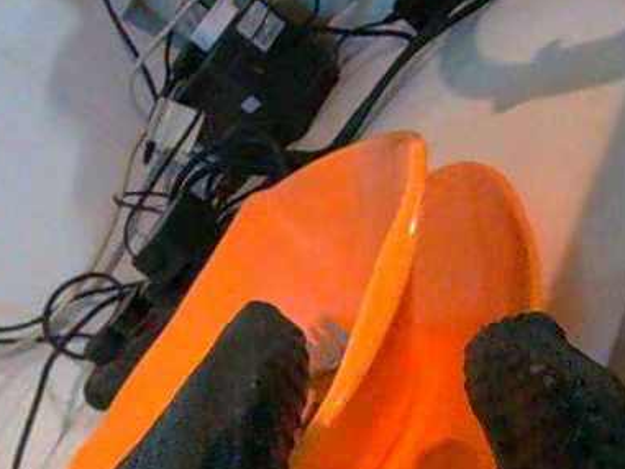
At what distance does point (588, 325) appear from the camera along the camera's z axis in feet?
0.62

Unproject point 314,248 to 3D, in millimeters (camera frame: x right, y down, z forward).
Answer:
(1, 7, 290)

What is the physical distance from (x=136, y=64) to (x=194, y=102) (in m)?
0.18

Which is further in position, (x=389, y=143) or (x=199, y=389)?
(x=389, y=143)

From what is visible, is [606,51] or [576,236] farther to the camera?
[606,51]

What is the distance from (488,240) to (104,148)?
2.049ft

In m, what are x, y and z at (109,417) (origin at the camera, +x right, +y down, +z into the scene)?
(-0.092, 0.083, 0.298)

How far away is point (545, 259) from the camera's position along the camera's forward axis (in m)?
0.22

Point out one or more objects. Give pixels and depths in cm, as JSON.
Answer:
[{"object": "bowl", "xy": [315, 266], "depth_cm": 29.1}]

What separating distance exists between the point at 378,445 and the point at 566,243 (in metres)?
0.09

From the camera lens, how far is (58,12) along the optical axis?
0.77 m

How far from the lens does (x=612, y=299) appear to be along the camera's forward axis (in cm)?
18.7

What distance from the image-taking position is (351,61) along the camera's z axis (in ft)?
2.06

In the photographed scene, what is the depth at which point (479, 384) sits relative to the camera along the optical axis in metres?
0.10

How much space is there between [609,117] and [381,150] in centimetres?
9.3

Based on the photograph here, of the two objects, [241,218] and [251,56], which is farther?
[251,56]

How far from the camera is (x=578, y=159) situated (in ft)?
0.81

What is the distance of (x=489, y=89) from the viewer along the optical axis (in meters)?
0.35
